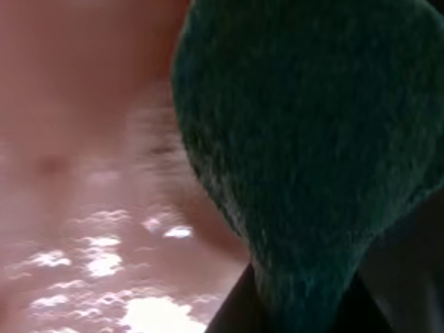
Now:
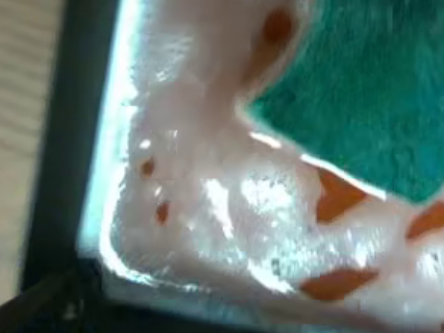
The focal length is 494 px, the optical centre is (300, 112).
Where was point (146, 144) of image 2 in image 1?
out of view
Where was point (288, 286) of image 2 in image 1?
out of view
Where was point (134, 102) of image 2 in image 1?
out of view
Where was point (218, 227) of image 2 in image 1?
out of view
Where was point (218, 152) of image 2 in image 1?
out of view
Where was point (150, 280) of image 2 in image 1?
out of view
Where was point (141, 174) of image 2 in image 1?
out of view
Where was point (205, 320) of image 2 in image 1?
out of view
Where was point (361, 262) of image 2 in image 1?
out of view
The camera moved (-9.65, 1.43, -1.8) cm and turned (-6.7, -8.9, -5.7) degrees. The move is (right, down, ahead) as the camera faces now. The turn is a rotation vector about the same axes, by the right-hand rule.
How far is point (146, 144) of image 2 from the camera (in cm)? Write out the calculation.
Match in image 1: out of view, so can't triangulate
Depth ≈ 16.9 cm
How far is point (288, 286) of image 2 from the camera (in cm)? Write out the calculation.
Match in image 1: out of view, so can't triangulate
Depth ≈ 18.3 cm
